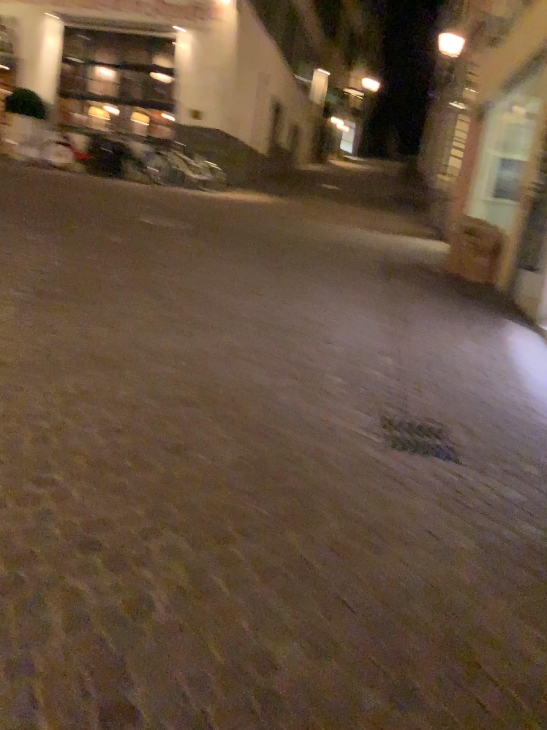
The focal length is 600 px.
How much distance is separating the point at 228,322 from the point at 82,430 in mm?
2103

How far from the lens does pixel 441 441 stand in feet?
10.7

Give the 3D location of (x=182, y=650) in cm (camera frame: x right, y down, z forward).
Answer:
(-24, 77, 159)

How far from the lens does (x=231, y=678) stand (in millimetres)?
1533

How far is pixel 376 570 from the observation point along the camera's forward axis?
2.04 meters

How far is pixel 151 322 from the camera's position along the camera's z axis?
4320 millimetres

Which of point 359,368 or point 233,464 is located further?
point 359,368

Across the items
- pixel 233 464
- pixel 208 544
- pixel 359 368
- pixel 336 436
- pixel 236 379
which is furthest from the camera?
pixel 359 368

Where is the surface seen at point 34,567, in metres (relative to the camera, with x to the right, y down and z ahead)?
(-0.71, 0.63, 1.81)

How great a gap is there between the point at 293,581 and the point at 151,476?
0.78m

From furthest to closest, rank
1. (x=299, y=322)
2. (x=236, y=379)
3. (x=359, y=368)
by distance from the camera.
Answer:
(x=299, y=322), (x=359, y=368), (x=236, y=379)

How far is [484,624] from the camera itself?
1.88 meters

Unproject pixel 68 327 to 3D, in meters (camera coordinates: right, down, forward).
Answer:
(-1.32, -0.19, 3.91)

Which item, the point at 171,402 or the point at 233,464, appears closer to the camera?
the point at 233,464

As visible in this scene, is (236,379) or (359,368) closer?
(236,379)

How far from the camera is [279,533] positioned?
217 cm

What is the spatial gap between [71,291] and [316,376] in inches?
82.6

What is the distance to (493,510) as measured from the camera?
257 centimetres

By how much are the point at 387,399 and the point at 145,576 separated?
2224mm

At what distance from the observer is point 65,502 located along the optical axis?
7.09 ft

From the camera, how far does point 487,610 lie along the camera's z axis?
194cm

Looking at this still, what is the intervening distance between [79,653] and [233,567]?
554 millimetres

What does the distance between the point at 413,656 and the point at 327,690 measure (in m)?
0.30
